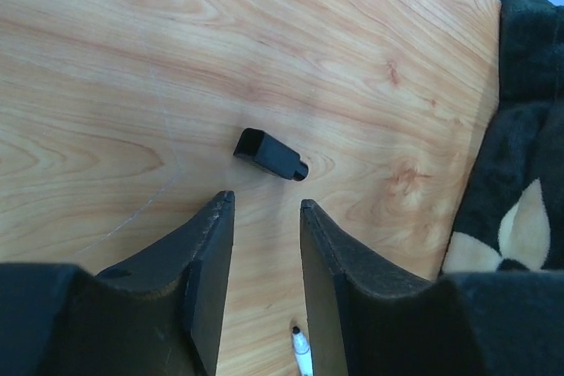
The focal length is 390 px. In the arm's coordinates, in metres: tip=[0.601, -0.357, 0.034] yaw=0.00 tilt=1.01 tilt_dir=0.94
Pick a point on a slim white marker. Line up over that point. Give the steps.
Slim white marker: pixel (301, 343)
Spot straight below the gripper: (243, 199)
Error right in the picture ≈ 0.040 m
Error up in the picture ≈ -0.080 m
Picture right, in the arm's axes = (cos(yaw), sin(yaw)) = (cos(0.00), sin(0.00)) = (1.000, 0.000)
Picture up, in the arm's axes = (-sin(yaw), cos(yaw)) = (0.000, 1.000)
Move = error right · picture right + error up · picture up = 0.040 · (1.000, 0.000) + (-0.080) · (0.000, 1.000) = (0.040, -0.080) m
New position = tip + move = (0.601, -0.357) + (0.040, -0.080) = (0.641, -0.437) m
Length of the move = √(0.040² + (-0.080)²) = 0.089 m
Lined up before the move (within 0.02 m)? 0.089 ≥ 0.02, so no
